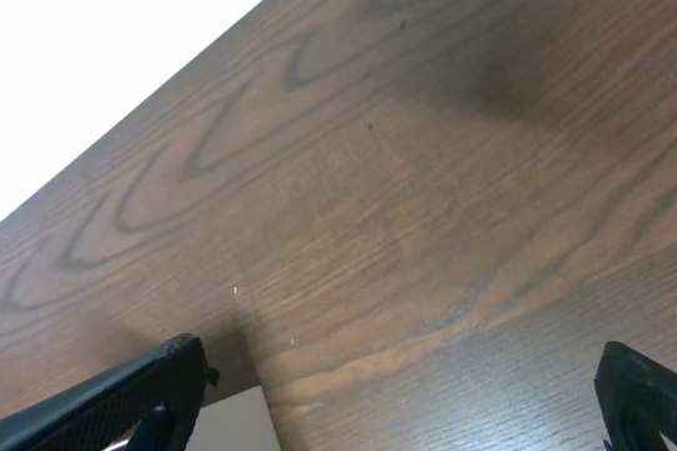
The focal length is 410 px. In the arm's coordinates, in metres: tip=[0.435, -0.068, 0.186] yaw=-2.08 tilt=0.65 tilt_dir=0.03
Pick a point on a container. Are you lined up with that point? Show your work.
Container: at (237, 424)
Spot straight below the gripper: (502, 308)
Error right in the picture ≈ -0.190 m
Error up in the picture ≈ -0.089 m
Picture right, in the arm's axes = (cos(yaw), sin(yaw)) = (cos(-2.08), sin(-2.08)) = (-0.487, -0.873)
Picture up, in the arm's axes = (-sin(yaw), cos(yaw)) = (0.873, -0.487)
Move = error right * picture right + error up * picture up = -0.190 * (-0.487, -0.873) + (-0.089) * (0.873, -0.487) = (0.015, 0.209) m
New position = tip + move = (0.435, -0.068) + (0.015, 0.209) = (0.450, 0.141) m
Length of the move = sqrt(0.015^2 + 0.209^2) = 0.210 m
Lined up (within 0.02 m)? 0.210 >= 0.02, so no
